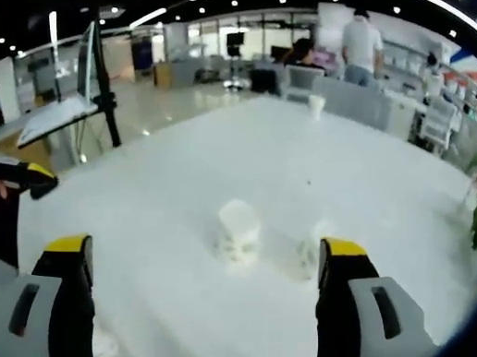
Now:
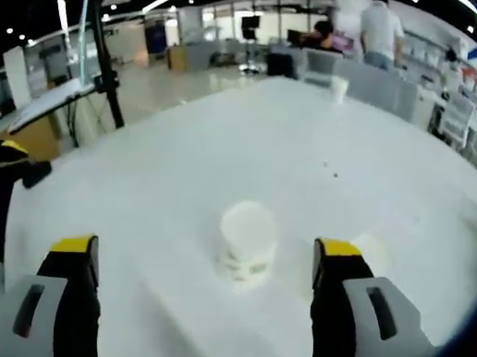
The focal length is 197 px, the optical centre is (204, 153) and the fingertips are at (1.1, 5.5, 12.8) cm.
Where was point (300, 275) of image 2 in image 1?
[285, 264]
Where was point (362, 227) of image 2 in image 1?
[341, 223]
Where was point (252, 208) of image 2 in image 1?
[241, 205]
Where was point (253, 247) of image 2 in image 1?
[243, 241]
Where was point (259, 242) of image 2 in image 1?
[247, 237]
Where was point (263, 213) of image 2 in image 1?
[249, 211]
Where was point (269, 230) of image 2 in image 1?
[256, 227]
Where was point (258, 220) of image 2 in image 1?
[246, 216]
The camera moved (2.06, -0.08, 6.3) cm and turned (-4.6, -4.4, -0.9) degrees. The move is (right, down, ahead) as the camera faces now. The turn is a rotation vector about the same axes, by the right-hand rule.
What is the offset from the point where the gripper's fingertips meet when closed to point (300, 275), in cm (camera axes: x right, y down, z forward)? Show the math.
Match in image 1: (285, 264)
Lens distortion: too large to triangulate
Depth ≈ 16.9 cm
Right of the camera ≈ 10.8 cm
Down from the camera ≈ 13.6 cm
Offset = (right, down, depth) - fingertips = (10.8, 13.6, 16.9) - (1.1, 5.5, 12.8) = (9.7, 8.1, 4.1) cm
Would closing now pinch that exact spot? no
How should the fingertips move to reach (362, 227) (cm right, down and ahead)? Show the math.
Match in image 1: (341, 223)
Lens distortion: too large to triangulate
Depth ≈ 19.8 cm
Right of the camera ≈ 22.6 cm
Down from the camera ≈ 10.6 cm
Offset = (right, down, depth) - fingertips = (22.6, 10.6, 19.8) - (1.1, 5.5, 12.8) = (21.5, 5.1, 7.0) cm
Would closing now pinch that exact spot? no
